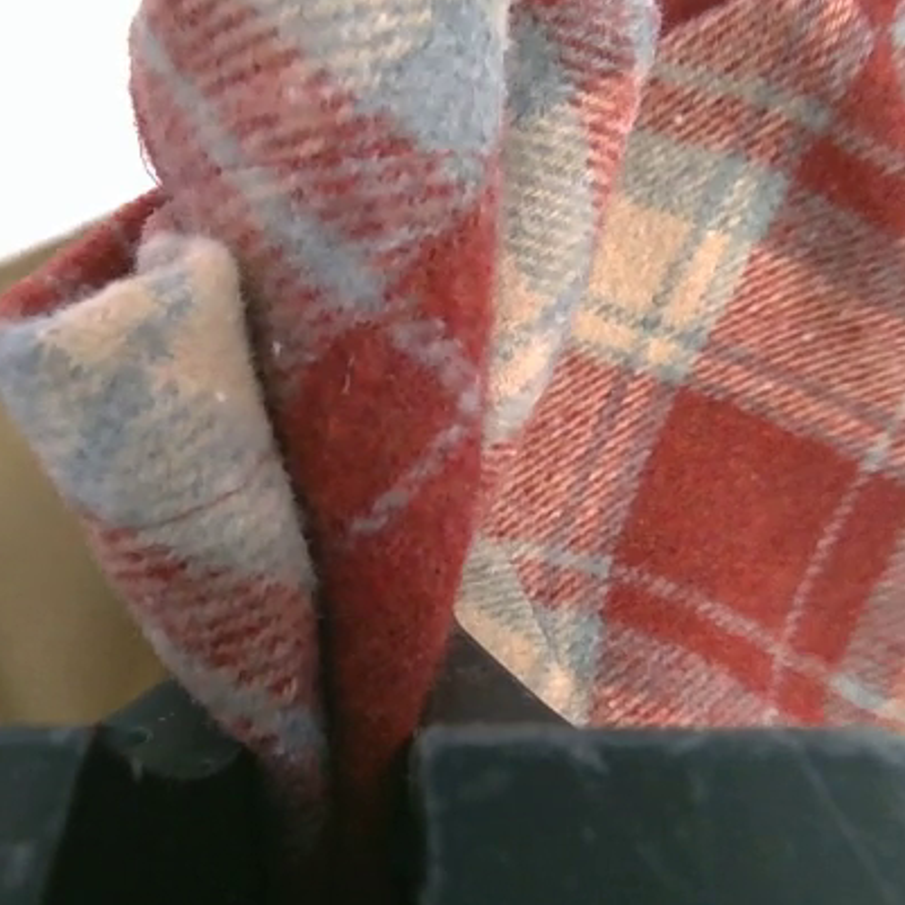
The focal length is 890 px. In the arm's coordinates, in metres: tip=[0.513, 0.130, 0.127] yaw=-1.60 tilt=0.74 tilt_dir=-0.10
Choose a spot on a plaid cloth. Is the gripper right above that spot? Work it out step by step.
Plaid cloth: pixel (619, 299)
Spot straight below the gripper: (362, 564)
Offset right in the image ≈ 0.044 m
Offset up in the image ≈ 0.044 m
Image right, in the arm's axes = (cos(yaw), sin(yaw)) = (cos(-1.60), sin(-1.60)) = (-0.029, -1.000)
Image up, in the arm's axes = (-sin(yaw), cos(yaw)) = (1.000, -0.029)
Move = offset right * image right + offset up * image up = 0.044 * (-0.029, -1.000) + 0.044 * (1.000, -0.029) = (0.043, -0.045) m
New position = tip + move = (0.513, 0.130) + (0.043, -0.045) = (0.556, 0.085) m
Length of the move = sqrt(0.043^2 + (-0.045)^2) = 0.062 m
Lined up (within 0.02 m)? 0.062 >= 0.02, so no
